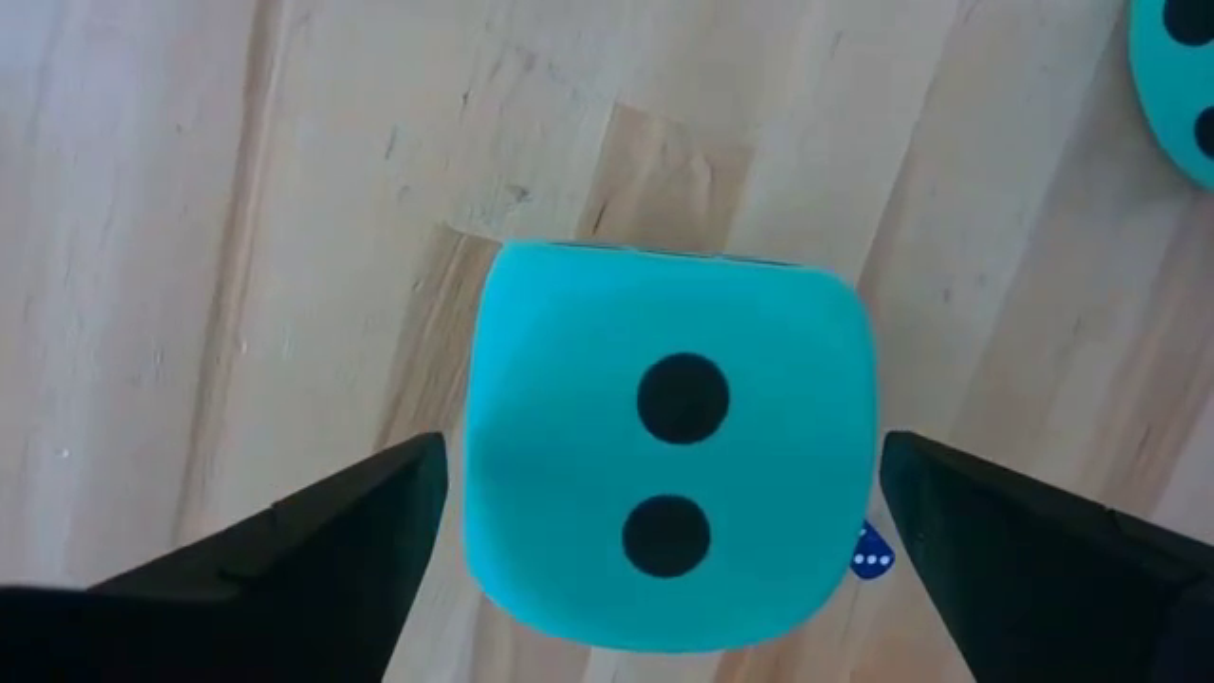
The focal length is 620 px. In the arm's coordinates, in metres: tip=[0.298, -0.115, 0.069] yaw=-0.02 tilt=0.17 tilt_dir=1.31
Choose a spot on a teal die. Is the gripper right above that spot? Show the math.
Teal die: at (664, 465)
Spot straight below the gripper: (667, 448)
Gap right in the image ≈ -0.001 m
Gap up in the image ≈ -0.003 m
Image right, in the arm's axes = (cos(yaw), sin(yaw)) = (cos(-0.02), sin(-0.02)) = (1.000, -0.020)
Image up, in the arm's axes = (-sin(yaw), cos(yaw)) = (0.020, 1.000)
Move = gap right × image right + gap up × image up = -0.001 × (1.000, -0.020) + (-0.003) × (0.020, 1.000) = (-0.001, -0.003) m
New position = tip + move = (0.298, -0.115) + (-0.001, -0.003) = (0.297, -0.118) m
Length of the move = √((-0.001)² + (-0.003)²) = 0.003 m
Lined up (within 0.02 m)? 0.003 < 0.02, so yes
